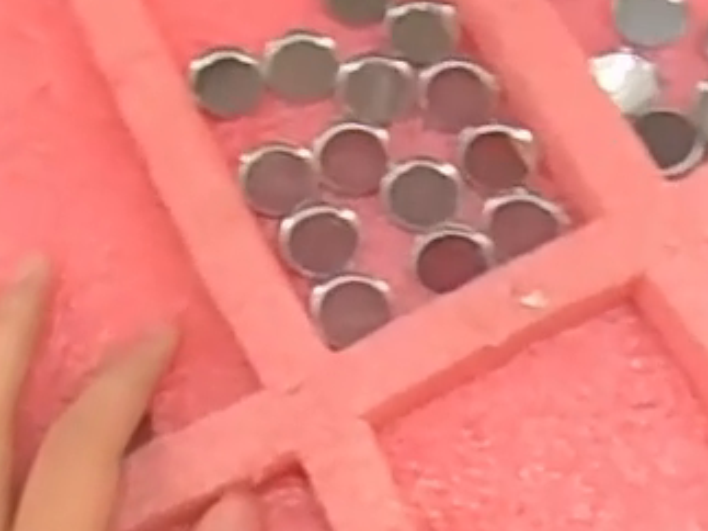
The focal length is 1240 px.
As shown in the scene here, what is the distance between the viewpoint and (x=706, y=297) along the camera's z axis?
0.890ft

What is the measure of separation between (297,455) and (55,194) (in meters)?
0.087

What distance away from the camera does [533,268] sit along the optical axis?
271 millimetres

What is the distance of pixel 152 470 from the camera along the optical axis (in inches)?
10.11

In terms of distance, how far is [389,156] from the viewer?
0.296 meters

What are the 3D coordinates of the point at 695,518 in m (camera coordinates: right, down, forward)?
(0.071, 0.053, 0.272)

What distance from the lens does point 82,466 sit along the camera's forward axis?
0.788ft

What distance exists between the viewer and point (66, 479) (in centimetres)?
23.8

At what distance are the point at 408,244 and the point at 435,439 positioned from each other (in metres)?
0.045

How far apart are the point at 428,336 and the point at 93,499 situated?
0.078m

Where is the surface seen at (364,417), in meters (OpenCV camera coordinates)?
(0.002, 0.031, 0.261)

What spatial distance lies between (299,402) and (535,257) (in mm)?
60

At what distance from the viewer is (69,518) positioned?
235 mm

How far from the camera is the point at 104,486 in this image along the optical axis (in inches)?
9.48

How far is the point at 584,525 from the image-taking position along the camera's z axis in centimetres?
27.0

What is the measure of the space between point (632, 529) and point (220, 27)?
15.3 cm

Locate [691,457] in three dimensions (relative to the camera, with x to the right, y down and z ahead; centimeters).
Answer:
(7.2, 4.1, 27.6)
